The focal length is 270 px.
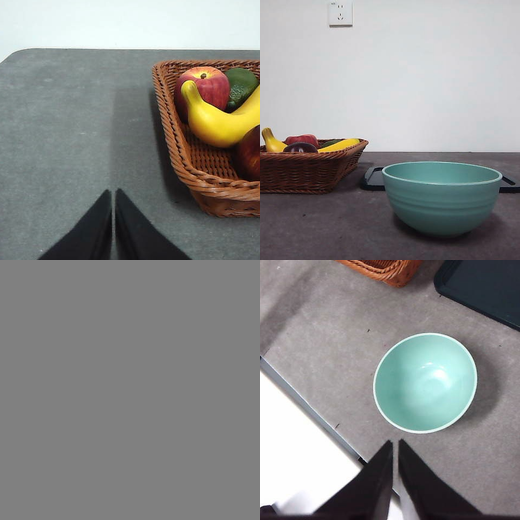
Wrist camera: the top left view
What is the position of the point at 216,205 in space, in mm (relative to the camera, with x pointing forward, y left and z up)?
(240, -74, -65)

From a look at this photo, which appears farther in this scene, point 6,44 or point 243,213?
point 6,44

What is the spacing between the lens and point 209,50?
0.706 m

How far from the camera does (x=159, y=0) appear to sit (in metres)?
0.641

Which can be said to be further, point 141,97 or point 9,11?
point 9,11

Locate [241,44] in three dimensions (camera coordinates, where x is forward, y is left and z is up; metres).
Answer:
(0.708, -0.278, 0.216)

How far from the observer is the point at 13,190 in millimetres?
277

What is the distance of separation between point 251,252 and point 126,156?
0.160 m

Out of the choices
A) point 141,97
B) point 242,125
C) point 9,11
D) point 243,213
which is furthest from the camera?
point 9,11

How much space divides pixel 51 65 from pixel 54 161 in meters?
0.337

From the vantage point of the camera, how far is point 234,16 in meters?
0.670

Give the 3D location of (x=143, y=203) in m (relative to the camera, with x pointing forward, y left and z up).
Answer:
(0.271, -0.014, -0.073)

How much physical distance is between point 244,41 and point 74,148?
565 millimetres

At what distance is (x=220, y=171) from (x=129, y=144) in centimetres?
11.4

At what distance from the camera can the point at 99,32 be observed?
2.206 feet

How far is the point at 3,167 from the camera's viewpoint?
306mm

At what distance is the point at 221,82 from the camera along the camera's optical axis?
345mm

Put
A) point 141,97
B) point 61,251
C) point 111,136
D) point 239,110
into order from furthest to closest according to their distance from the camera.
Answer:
point 141,97 > point 111,136 > point 239,110 > point 61,251

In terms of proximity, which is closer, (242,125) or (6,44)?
(242,125)

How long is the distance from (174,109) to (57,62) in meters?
0.364

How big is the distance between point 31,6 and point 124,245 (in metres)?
0.672

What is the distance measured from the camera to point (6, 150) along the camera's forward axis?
0.332 meters

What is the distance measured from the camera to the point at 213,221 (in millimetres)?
257
